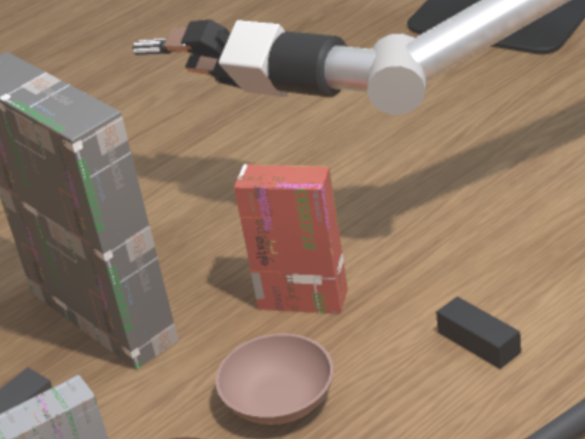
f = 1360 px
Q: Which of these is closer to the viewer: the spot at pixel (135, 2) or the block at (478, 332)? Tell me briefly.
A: The block at (478, 332) is in front.
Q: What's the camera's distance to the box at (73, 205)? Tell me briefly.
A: That's 1.29 m.
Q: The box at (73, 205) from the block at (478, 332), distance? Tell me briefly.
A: It's about 0.41 m.
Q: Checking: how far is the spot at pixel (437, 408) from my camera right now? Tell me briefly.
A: The spot at pixel (437, 408) sits about 1.29 m away.
